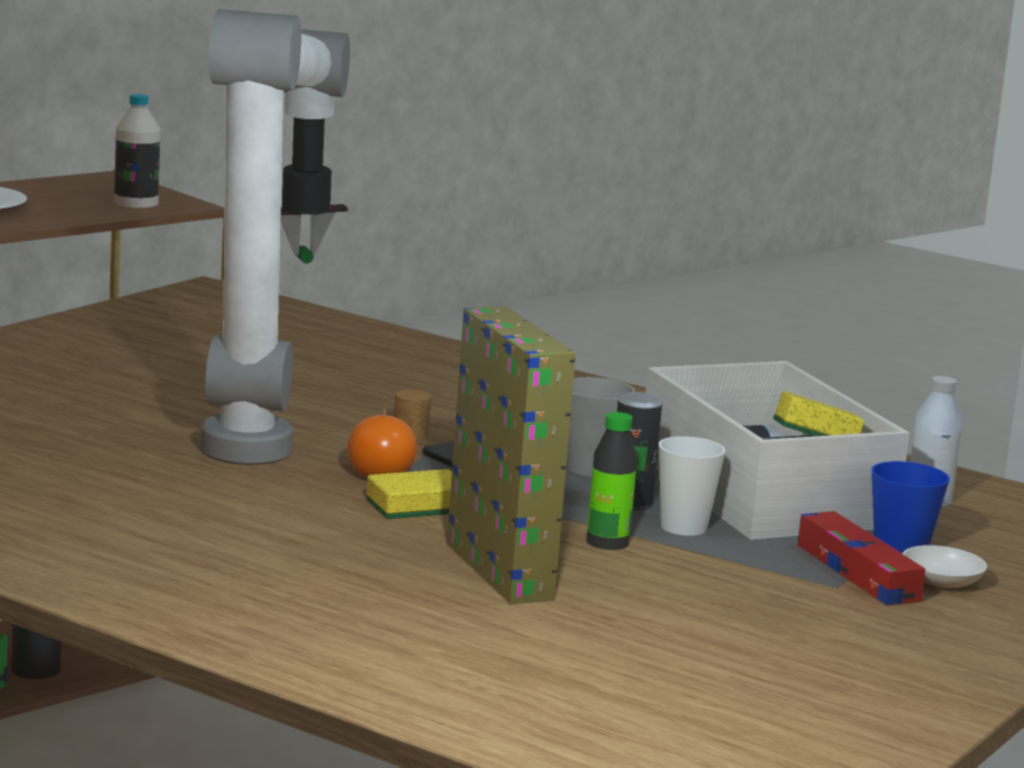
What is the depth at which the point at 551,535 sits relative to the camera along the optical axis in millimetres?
2513

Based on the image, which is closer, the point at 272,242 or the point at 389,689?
the point at 389,689

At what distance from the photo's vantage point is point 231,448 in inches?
113.34

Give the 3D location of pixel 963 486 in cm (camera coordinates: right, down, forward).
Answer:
(57.4, 13.0, 301.5)

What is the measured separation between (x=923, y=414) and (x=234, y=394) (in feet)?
2.768

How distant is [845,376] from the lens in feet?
19.628

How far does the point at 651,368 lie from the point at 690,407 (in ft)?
0.388

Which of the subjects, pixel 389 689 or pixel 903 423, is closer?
pixel 389 689

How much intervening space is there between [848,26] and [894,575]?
4.744 m

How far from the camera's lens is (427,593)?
8.303 ft

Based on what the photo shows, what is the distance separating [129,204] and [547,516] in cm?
145.1

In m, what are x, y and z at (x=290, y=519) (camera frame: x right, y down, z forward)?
(-0.254, 0.155, 2.717)

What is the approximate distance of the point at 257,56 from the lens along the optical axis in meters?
2.693

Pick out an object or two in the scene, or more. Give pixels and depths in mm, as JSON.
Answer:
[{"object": "cup", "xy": [688, 483], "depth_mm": 2735}]

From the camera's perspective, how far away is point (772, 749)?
2.221 m

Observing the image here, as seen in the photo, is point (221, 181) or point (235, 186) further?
point (221, 181)

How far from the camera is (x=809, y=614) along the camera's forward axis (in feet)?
8.382

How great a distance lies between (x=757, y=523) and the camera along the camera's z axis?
2762 mm
